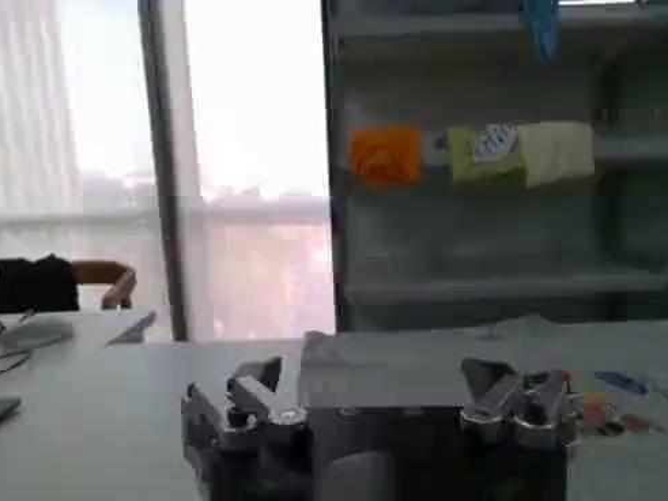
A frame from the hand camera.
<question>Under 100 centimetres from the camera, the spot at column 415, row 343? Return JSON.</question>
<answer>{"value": true}</answer>
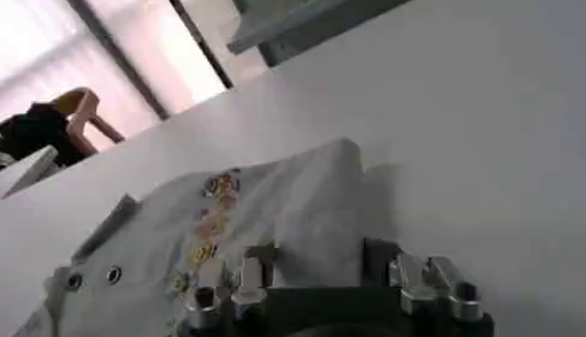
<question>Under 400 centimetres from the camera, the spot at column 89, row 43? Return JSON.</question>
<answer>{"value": true}</answer>
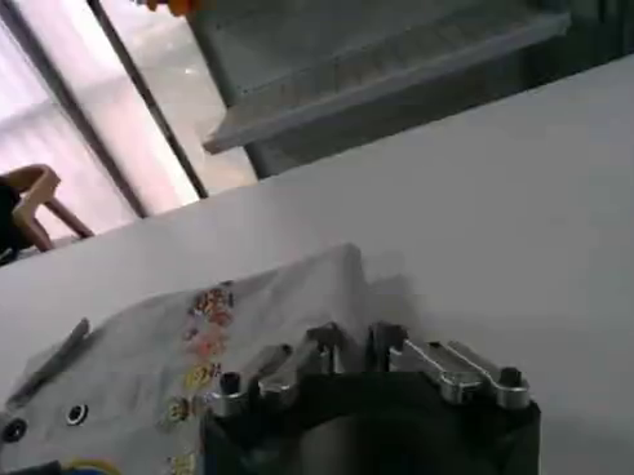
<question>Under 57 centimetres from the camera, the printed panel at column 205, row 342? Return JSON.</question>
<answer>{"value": true}</answer>
